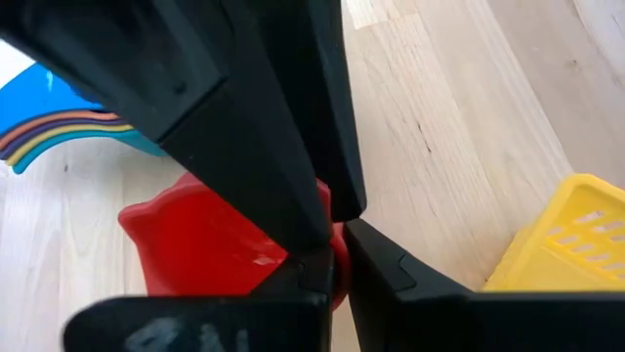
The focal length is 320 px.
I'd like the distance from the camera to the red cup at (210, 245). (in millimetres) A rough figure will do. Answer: approximately 103 mm
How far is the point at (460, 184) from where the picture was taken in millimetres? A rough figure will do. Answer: approximately 181 mm
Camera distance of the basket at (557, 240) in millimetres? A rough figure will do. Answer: approximately 156 mm
